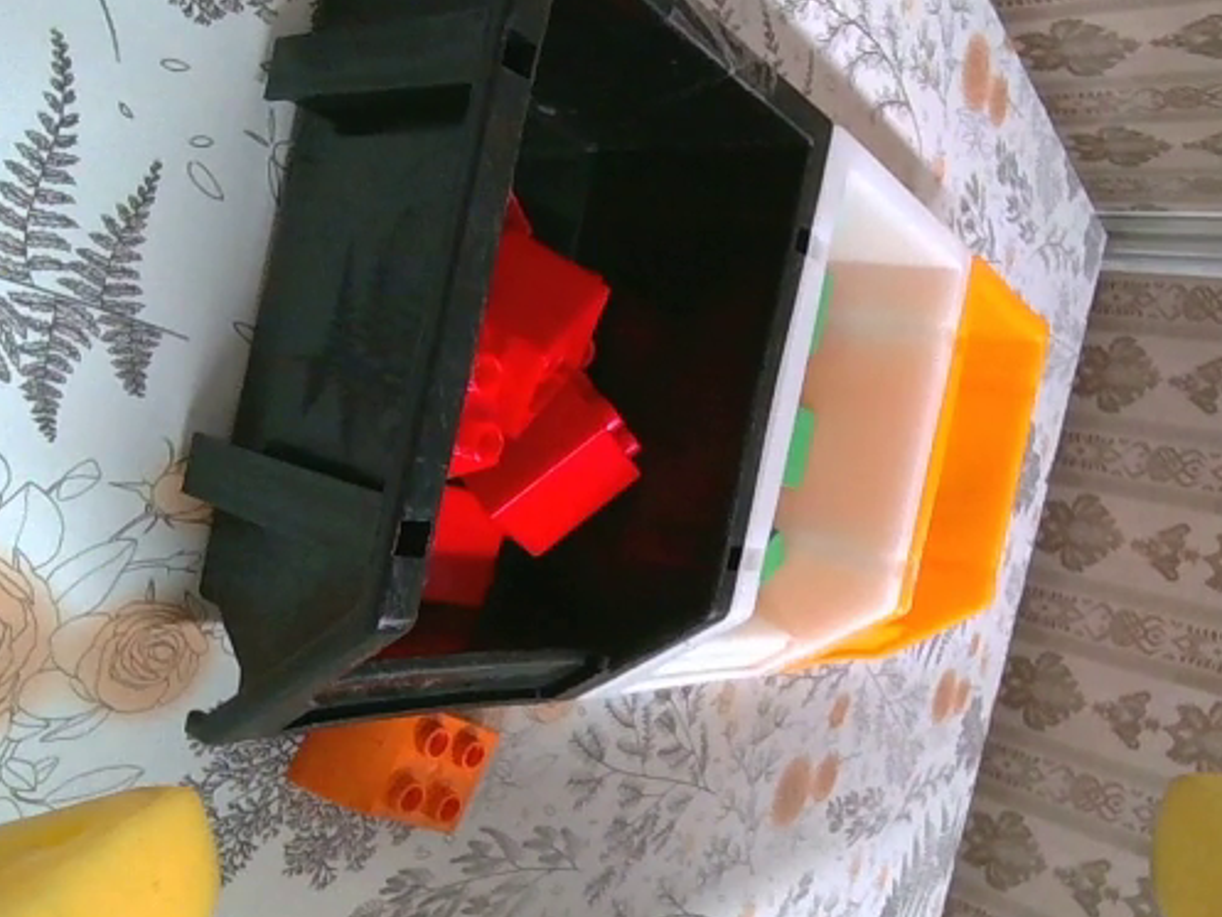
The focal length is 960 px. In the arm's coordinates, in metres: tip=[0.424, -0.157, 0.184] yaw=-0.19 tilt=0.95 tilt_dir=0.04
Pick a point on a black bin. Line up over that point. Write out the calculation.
Black bin: at (495, 35)
Spot straight below the gripper: (7, 528)
Offset right in the picture ≈ 0.061 m
Offset up in the picture ≈ 0.089 m
Picture right, in the arm's axes = (cos(yaw), sin(yaw)) = (cos(-0.19), sin(-0.19)) = (0.982, -0.189)
Picture up, in the arm's axes = (-sin(yaw), cos(yaw)) = (0.189, 0.982)
Move = offset right × picture right + offset up × picture up = 0.061 × (0.982, -0.189) + 0.089 × (0.189, 0.982) = (0.077, 0.076) m
Target = tip + move = (0.424, -0.157) + (0.077, 0.076) = (0.501, -0.081) m
Distance to move = √(0.077² + 0.076²) = 0.108 m
Lined up to begin with (within 0.02 m)? 0.108 ≥ 0.02, so no
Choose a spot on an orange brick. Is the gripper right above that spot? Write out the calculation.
Orange brick: at (397, 768)
Spot straight below the gripper: (7, 528)
Offset right in the picture ≈ 0.074 m
Offset up in the picture ≈ -0.086 m
Picture right, in the arm's axes = (cos(yaw), sin(yaw)) = (cos(-0.19), sin(-0.19)) = (0.982, -0.189)
Picture up, in the arm's axes = (-sin(yaw), cos(yaw)) = (0.189, 0.982)
Move = offset right × picture right + offset up × picture up = 0.074 × (0.982, -0.189) + (-0.086) × (0.189, 0.982) = (0.056, -0.098) m
Target = tip + move = (0.424, -0.157) + (0.056, -0.098) = (0.480, -0.255) m
Distance to move = √(0.056² + (-0.098)²) = 0.113 m
Lined up (within 0.02 m)? 0.113 ≥ 0.02, so no
